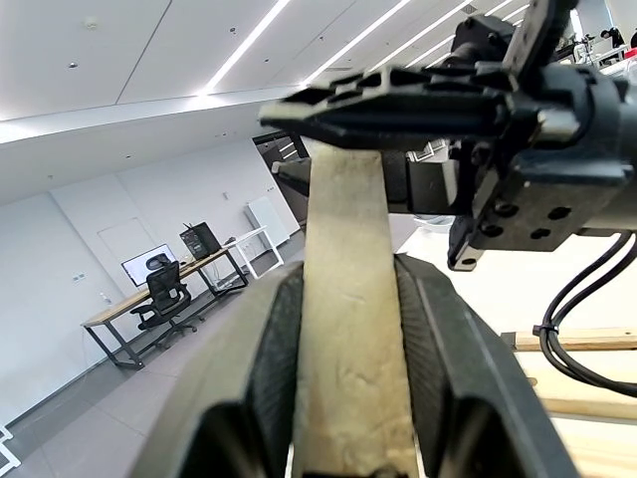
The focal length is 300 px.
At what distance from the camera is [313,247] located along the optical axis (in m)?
0.089

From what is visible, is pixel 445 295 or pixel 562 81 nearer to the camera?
pixel 445 295

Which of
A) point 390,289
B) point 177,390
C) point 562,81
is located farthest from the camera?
point 562,81

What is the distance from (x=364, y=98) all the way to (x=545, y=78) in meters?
0.073

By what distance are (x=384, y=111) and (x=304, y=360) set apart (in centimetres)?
8.0

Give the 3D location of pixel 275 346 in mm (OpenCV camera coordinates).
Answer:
(-11, 19, 63)

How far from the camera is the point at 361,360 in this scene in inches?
2.85

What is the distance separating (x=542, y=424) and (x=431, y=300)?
0.091 feet

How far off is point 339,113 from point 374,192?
0.091ft

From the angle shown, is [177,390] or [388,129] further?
[388,129]

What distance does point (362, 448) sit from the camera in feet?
0.216

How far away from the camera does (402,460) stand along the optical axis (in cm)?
6.5

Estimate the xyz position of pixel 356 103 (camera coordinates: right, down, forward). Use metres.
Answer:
(0.009, -0.048, 0.095)

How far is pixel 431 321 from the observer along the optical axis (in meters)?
0.062

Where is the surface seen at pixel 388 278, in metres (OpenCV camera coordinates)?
(0.017, 0.007, 0.082)

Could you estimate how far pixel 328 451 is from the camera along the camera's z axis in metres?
0.066

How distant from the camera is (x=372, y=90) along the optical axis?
97 mm

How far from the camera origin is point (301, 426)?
0.068m

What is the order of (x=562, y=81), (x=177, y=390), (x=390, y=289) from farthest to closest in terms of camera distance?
(x=562, y=81), (x=390, y=289), (x=177, y=390)

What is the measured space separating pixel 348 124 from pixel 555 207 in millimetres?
80

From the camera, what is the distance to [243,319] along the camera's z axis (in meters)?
0.064

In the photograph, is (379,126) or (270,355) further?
(379,126)
